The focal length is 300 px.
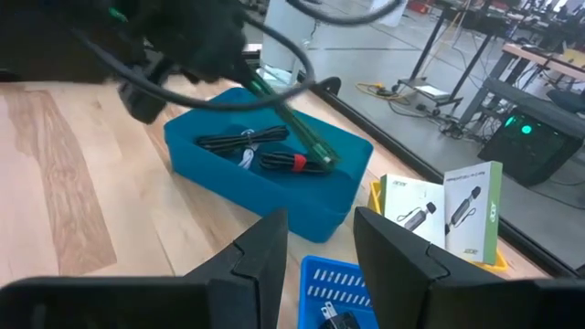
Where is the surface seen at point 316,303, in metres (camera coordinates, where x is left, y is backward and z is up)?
(-0.023, -0.296, -0.136)

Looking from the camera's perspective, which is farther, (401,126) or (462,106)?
(462,106)

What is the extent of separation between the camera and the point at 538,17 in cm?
253.5

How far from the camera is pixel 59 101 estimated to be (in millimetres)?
466

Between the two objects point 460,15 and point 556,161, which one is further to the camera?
point 460,15

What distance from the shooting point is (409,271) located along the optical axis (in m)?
0.067

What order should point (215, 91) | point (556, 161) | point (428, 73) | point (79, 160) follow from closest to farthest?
point (79, 160), point (215, 91), point (556, 161), point (428, 73)

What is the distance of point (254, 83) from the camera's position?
0.327 m

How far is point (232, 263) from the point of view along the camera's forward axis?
0.211 ft

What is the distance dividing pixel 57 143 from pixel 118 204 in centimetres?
14.7

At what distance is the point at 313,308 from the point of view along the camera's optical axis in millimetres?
292

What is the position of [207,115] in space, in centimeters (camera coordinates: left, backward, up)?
(13.1, -45.2, 7.9)

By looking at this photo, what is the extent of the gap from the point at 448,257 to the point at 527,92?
3193mm

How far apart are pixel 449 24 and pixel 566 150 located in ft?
4.913

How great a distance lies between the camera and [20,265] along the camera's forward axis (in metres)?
0.270

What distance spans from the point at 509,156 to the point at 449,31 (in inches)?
55.49

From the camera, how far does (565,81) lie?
8.307 feet

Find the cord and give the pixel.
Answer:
[268,135]
